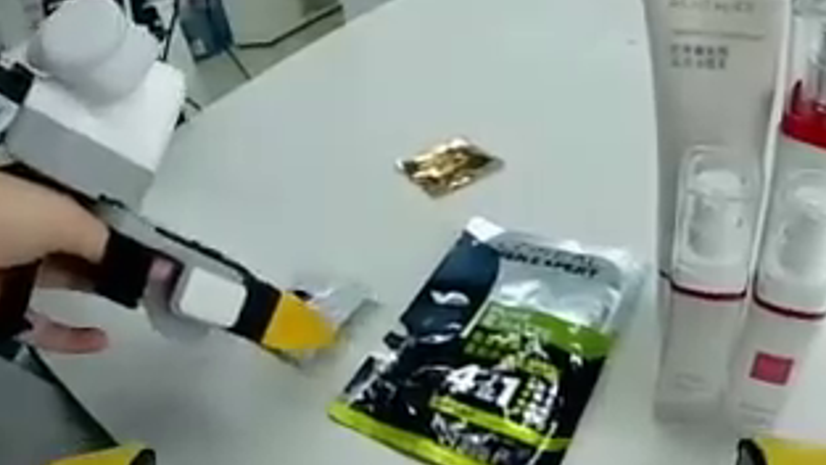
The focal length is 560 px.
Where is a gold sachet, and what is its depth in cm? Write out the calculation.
Pixel: (447, 170)
Opposite edges: (413, 181), (489, 150)
Span in pixels = √((489 - 413)² + (181 - 150)²) = 82 px
Physical span ≈ 6.5 cm
Distance = focal length · physical span / span in pixels = 560 · 6.5 / 82 = 44.4 cm
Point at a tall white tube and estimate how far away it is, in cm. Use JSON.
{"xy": [708, 75], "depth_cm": 18.7}
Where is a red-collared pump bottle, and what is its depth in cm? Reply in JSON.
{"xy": [814, 191], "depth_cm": 14.6}
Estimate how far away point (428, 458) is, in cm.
22.5
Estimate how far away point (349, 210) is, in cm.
40.6
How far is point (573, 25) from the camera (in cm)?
66.6
